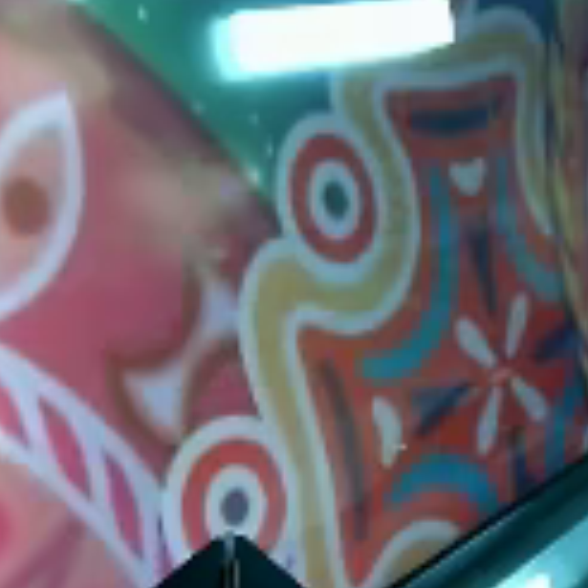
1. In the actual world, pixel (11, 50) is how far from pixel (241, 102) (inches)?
The real-world distance between pixel (11, 50) and pixel (241, 102) is approximately 5.3 inches.
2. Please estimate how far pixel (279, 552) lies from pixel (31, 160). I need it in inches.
A string stretched from pixel (279, 552) to pixel (31, 160) would measure 9.3 inches.
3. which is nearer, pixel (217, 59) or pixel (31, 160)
Of pixel (217, 59) and pixel (31, 160), the lower depth value goes to pixel (31, 160).
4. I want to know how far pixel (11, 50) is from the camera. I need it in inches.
Pixel (11, 50) sits 19.0 inches from the camera.
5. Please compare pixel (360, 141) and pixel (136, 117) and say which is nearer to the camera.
Measured from the camera, the closer of pixel (360, 141) and pixel (136, 117) is pixel (136, 117).
